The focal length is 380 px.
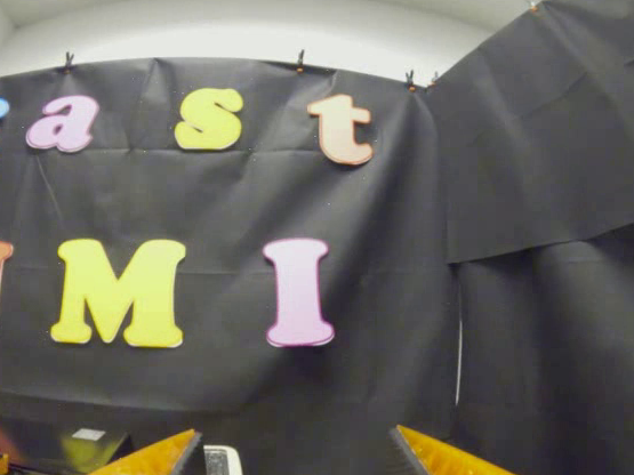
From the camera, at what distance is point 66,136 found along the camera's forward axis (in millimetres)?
877

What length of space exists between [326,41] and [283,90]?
43.3 centimetres

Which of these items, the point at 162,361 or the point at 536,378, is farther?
the point at 162,361

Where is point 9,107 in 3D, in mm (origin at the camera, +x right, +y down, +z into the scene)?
(-940, -532, 796)

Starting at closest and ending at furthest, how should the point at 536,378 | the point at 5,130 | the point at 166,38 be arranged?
1. the point at 536,378
2. the point at 5,130
3. the point at 166,38

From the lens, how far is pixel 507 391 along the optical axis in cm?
71.5

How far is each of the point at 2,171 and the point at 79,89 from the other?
391 mm

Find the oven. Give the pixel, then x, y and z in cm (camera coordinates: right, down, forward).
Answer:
(48, 444), at (-42.8, 36.0, 38.0)

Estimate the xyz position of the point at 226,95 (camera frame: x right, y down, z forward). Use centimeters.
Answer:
(-26.6, -51.6, 105.8)

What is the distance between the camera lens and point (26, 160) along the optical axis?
815 millimetres

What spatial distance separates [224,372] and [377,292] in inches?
18.11

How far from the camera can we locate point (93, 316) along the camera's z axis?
0.774 metres

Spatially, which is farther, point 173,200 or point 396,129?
point 396,129

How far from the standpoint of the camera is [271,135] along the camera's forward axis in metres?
1.048

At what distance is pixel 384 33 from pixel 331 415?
168.1 cm

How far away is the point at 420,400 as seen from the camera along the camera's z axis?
2.892ft

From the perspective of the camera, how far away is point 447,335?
953 mm

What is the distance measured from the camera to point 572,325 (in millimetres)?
591
